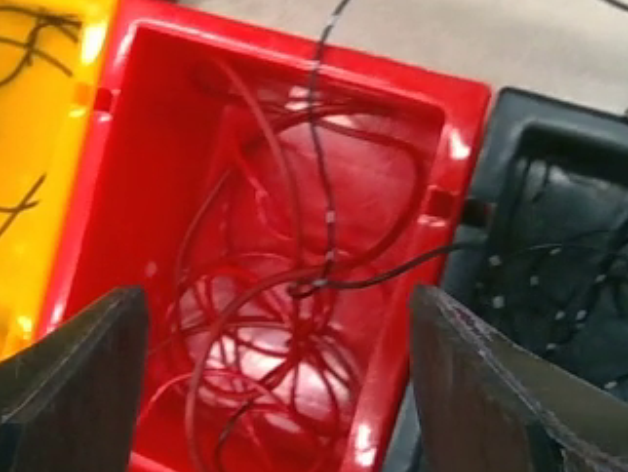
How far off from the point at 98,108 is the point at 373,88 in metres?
0.089

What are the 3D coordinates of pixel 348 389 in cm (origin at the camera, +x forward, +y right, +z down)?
(29.2, 1.3, 5.8)

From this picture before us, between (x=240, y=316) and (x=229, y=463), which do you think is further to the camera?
(x=240, y=316)

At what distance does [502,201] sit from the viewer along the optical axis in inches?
8.16

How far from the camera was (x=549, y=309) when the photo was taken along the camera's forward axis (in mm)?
274

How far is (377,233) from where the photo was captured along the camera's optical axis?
291 millimetres

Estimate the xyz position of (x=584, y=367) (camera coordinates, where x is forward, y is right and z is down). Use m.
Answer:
(0.272, 0.094, 0.046)

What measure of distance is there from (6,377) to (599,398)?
2.83 inches

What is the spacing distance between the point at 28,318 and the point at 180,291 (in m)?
0.072

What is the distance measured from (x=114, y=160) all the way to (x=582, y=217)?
6.32 inches

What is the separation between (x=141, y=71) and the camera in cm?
24.4

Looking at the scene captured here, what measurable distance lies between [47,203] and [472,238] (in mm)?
138

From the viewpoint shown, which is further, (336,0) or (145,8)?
(336,0)

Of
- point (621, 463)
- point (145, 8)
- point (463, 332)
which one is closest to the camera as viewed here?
point (621, 463)

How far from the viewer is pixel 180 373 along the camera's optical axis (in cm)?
31.3

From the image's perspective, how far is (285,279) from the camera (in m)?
0.299

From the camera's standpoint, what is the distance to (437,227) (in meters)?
0.210

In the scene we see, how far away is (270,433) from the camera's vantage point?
29.4cm

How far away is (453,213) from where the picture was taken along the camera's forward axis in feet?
0.684

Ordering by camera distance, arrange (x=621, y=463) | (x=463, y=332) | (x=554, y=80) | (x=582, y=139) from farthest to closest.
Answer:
(x=554, y=80) → (x=582, y=139) → (x=463, y=332) → (x=621, y=463)

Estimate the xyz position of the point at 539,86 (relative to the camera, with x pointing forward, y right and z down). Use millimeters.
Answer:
(276, 80, -53)

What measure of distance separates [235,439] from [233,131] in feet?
0.393
